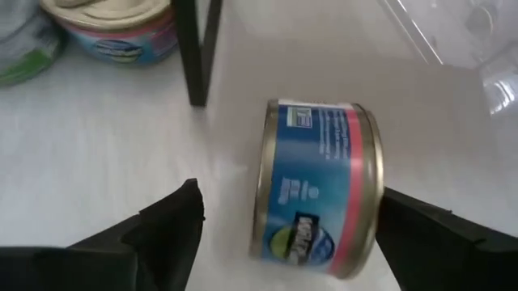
the top can seen at 98,14 vertical displacement from fingertip boresight, wrist camera = Up 0.075 m
the top can seen at 98,14 side relative to gripper (left/right) = Left
forward gripper travel left to the top can seen at 98,14 = 0.068 m
